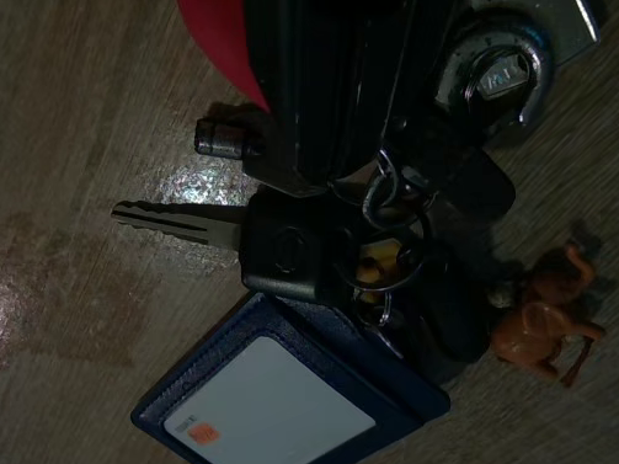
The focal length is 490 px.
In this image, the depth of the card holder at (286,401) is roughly 15.9 centimeters.
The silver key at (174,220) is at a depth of 13.8 centimeters.
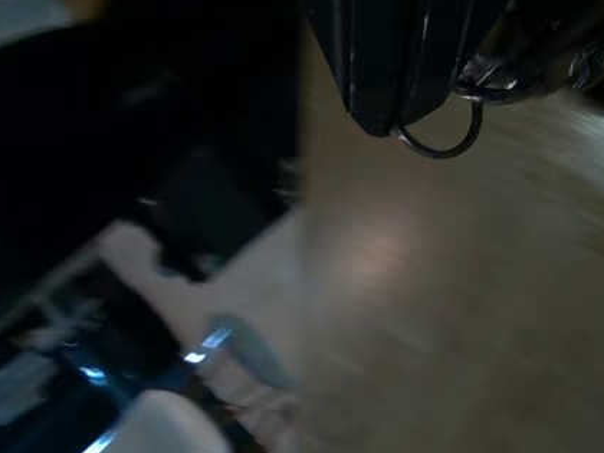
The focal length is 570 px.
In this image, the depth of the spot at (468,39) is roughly 7.8 centimeters.
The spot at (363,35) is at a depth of 7.7 centimeters.
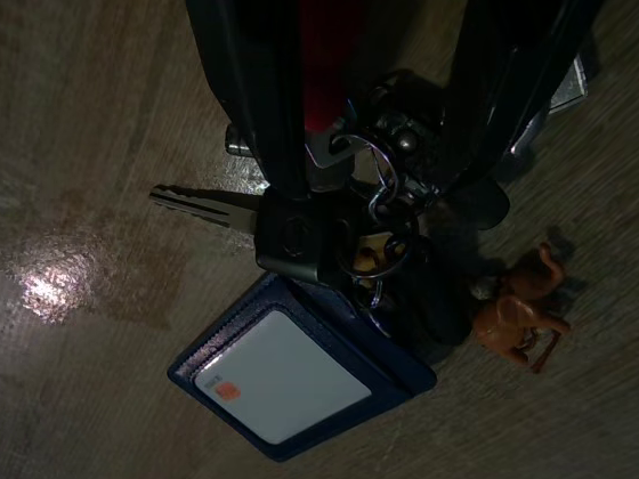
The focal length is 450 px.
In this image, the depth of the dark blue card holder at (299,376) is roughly 17.2 centimeters.
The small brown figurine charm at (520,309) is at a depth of 13.0 centimeters.
